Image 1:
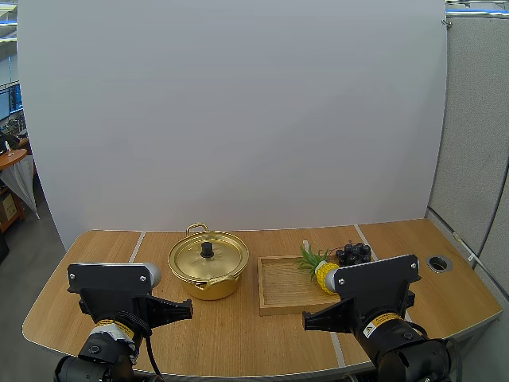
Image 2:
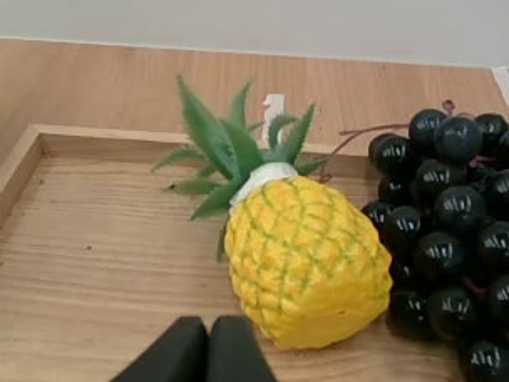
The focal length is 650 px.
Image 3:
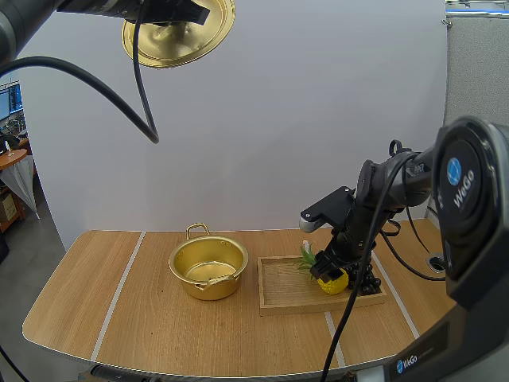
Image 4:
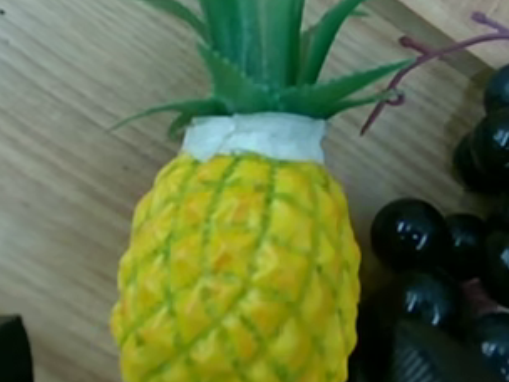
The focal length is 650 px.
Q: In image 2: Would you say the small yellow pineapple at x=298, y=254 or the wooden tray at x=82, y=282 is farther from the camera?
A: The wooden tray
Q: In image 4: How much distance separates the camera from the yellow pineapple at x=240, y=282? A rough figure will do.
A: 0.14 m
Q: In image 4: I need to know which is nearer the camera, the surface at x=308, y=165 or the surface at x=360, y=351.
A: The surface at x=308, y=165
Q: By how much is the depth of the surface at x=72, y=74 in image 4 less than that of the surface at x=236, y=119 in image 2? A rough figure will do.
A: 0.11 m
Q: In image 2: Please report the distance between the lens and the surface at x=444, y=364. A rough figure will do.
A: 0.25 m
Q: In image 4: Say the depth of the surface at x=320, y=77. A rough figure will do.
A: 0.20 m
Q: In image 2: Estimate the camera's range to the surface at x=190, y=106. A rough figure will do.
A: 0.29 m
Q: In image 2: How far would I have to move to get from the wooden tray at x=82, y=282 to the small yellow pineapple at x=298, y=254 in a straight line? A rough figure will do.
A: 0.11 m
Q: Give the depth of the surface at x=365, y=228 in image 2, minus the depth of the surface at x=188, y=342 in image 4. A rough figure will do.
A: 0.10 m
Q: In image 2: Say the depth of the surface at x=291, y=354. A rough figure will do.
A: 0.26 m
